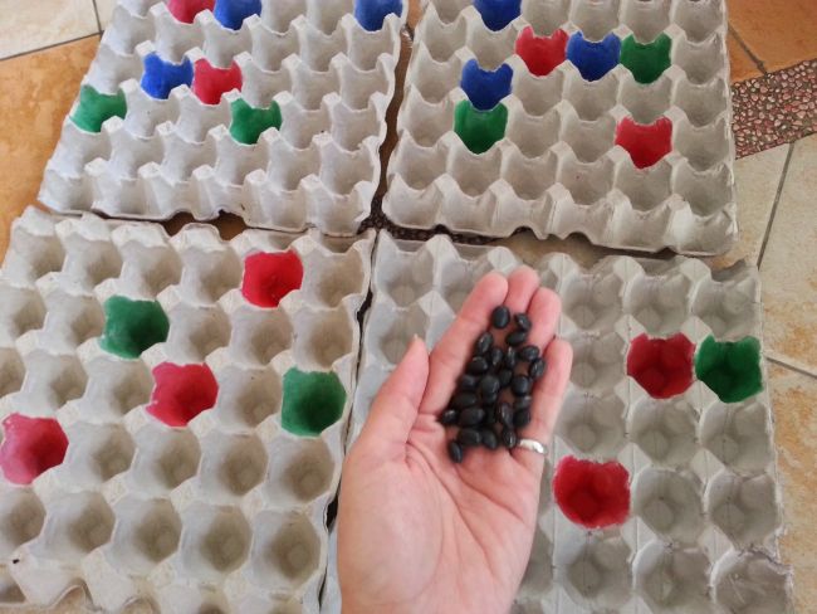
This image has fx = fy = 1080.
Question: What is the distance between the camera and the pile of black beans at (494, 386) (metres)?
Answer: 0.53 m from the camera.

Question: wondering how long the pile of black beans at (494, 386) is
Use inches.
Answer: 3 in or so.

